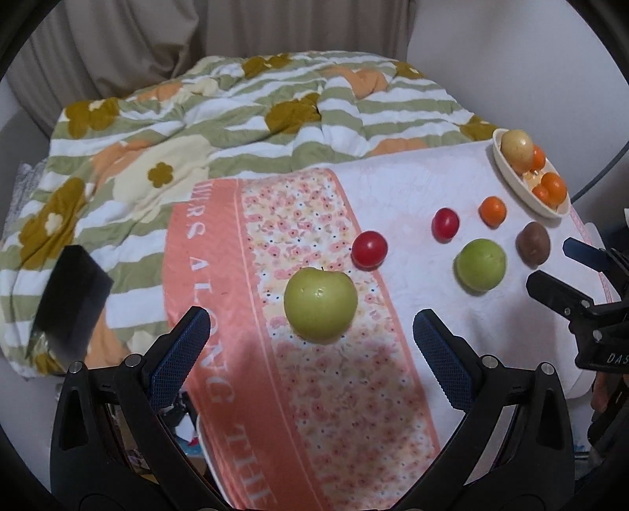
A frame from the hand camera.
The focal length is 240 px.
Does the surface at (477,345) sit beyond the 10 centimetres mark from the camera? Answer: yes
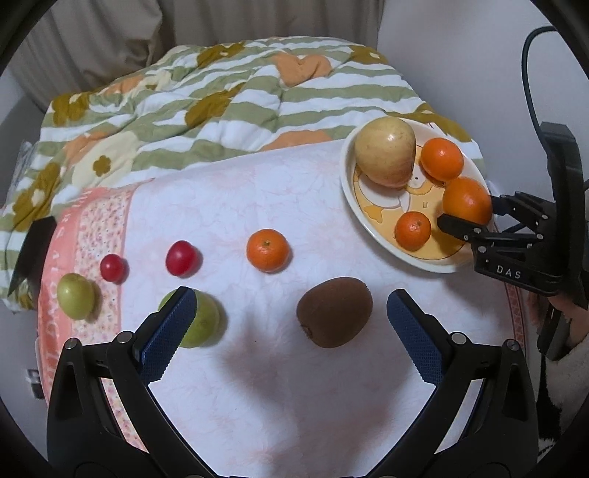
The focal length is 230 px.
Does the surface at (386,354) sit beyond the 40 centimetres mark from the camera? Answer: no
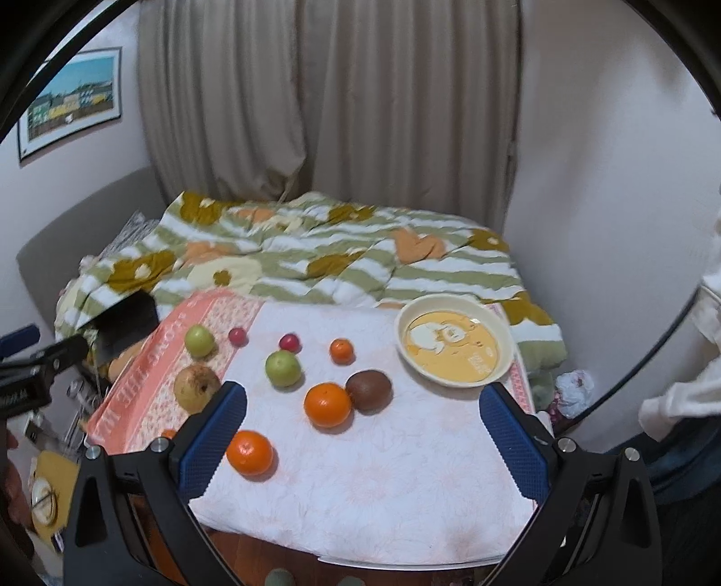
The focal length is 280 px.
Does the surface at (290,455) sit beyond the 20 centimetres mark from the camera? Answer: yes
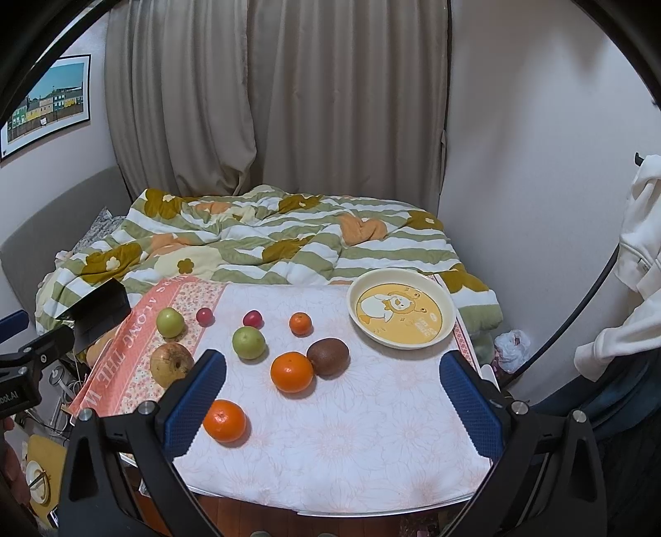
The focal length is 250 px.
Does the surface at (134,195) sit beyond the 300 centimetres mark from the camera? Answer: no
